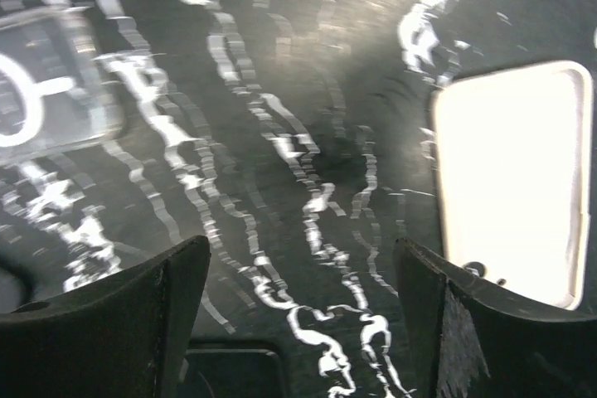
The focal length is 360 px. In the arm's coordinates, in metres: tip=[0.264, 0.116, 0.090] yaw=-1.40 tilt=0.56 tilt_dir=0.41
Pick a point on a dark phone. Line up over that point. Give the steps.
Dark phone: at (230, 371)
Going straight down, the gripper lands at: (321, 190)
Error right in the picture ≈ -0.069 m
Error up in the picture ≈ -0.145 m
Picture right, in the arm's axes = (cos(yaw), sin(yaw)) = (cos(-1.40), sin(-1.40)) = (0.170, -0.985)
Picture up, in the arm's axes = (-sin(yaw), cos(yaw)) = (0.985, 0.170)
Move = error right × picture right + error up × picture up = -0.069 × (0.170, -0.985) + (-0.145) × (0.985, 0.170) = (-0.155, 0.043) m
New position = tip + move = (0.264, 0.116) + (-0.155, 0.043) = (0.109, 0.159) m
Distance to move = √((-0.155)² + 0.043²) = 0.161 m
Lined up to begin with (within 0.02 m)? 0.161 ≥ 0.02, so no
